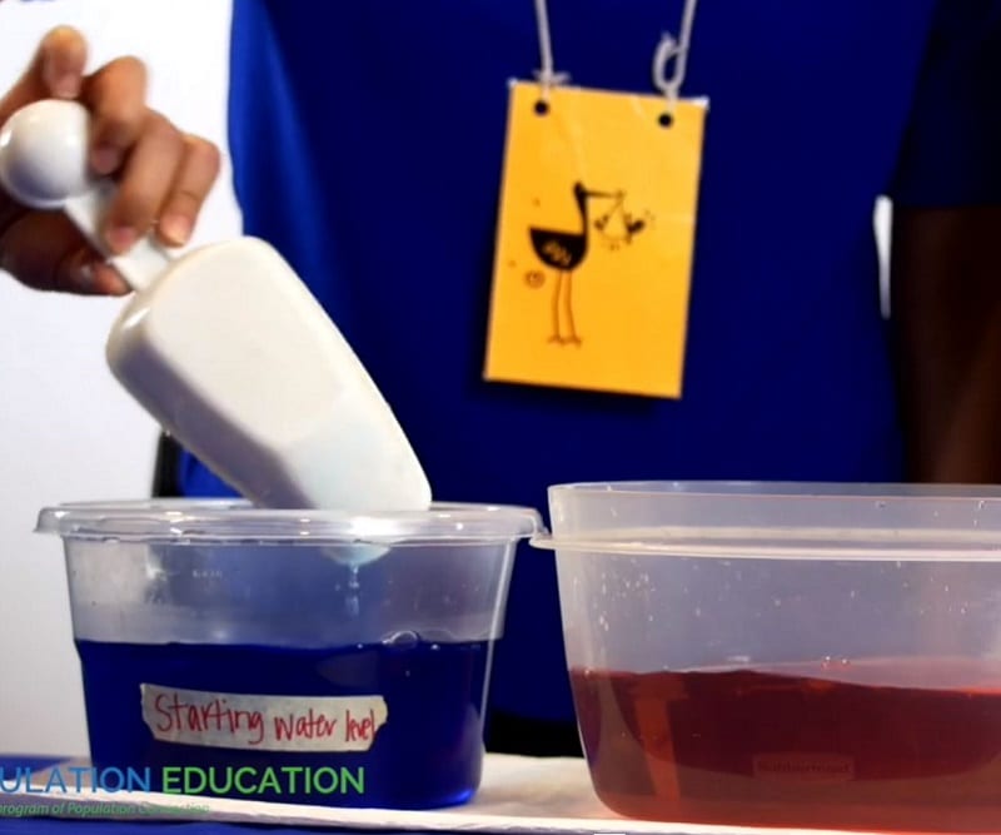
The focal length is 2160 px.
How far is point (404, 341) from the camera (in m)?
1.145
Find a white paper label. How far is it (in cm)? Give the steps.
Pixel: (262, 719)
Opposite edges: (144, 714), (382, 724)
Size in pixels = √((382 − 144)² + (724 − 714)²) = 238 px
True size ≈ 8.6 cm
Depth = focal length × true size / size in pixels = 2160 × 8.6 / 238 = 78.1 cm
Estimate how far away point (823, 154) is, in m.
1.151
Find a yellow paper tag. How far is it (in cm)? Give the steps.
Pixel: (594, 243)
Opposite edges: (584, 388), (607, 93)
Size in pixels = √((607 − 584)² + (388 − 93)²) = 296 px
True size ≈ 15.4 cm
Depth = focal length × true size / size in pixels = 2160 × 15.4 / 296 = 112.4 cm
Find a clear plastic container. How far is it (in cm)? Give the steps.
Pixel: (289, 647)
Opposite edges: (75, 632), (488, 659)
Size in pixels = √((488 − 75)² + (659 − 632)²) = 414 px
True size ≈ 15.2 cm
Depth = focal length × true size / size in pixels = 2160 × 15.2 / 414 = 79.3 cm
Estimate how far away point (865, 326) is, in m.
1.162
